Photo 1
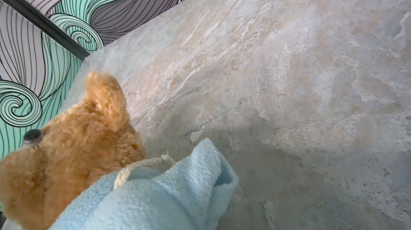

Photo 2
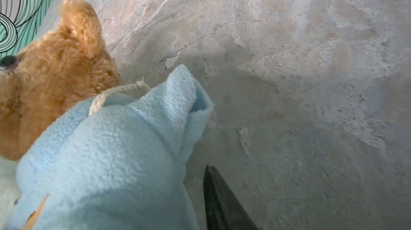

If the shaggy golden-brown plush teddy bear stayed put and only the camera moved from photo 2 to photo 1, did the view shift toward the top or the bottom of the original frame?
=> the top
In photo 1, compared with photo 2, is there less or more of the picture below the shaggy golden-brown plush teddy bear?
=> less
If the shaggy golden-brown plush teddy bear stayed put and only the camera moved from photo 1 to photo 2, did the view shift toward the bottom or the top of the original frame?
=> the bottom
